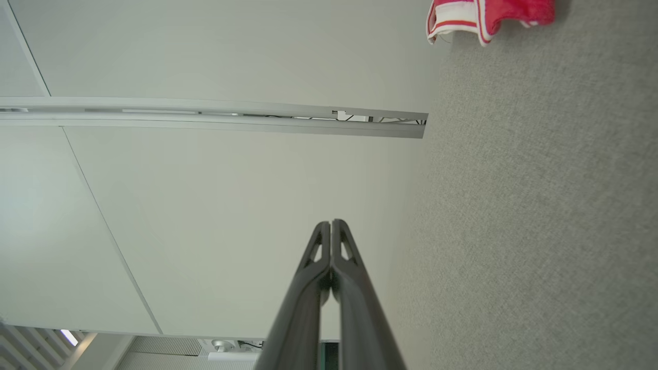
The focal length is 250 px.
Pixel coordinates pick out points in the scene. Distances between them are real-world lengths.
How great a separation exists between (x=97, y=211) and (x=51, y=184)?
146mm

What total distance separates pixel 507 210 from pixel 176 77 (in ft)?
2.39

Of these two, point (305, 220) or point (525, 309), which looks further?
point (305, 220)

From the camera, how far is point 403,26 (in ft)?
1.81

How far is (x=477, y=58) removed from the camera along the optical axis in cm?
23.5

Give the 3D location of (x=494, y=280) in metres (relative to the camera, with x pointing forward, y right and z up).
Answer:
(0.190, 0.126, -0.058)

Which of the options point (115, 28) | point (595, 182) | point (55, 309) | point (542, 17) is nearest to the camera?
point (595, 182)

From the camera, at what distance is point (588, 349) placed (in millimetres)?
122

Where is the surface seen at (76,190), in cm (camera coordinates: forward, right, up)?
(74.3, -76.2, 4.3)

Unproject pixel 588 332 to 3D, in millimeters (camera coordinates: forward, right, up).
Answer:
(122, 133, -65)

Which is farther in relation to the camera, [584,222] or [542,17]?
[542,17]

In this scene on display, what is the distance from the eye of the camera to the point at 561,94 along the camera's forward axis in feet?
0.47

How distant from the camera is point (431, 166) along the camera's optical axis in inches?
12.76

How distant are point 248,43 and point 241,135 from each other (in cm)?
21.4

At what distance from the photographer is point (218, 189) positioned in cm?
74.2

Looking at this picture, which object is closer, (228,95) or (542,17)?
(542,17)

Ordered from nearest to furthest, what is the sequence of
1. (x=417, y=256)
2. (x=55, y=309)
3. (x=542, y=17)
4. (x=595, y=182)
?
(x=595, y=182) → (x=542, y=17) → (x=417, y=256) → (x=55, y=309)

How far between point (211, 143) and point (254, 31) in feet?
0.96

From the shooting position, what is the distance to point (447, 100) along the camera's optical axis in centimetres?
29.6

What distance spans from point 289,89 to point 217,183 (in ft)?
1.09

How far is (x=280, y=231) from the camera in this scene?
2.662 feet

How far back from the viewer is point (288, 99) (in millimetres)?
630

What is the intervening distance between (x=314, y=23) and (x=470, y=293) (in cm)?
60.8
